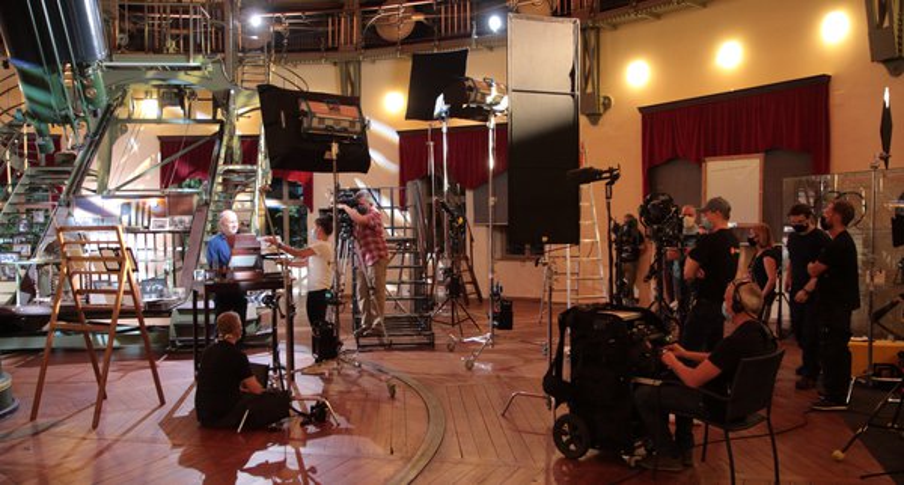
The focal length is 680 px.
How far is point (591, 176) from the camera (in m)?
4.758
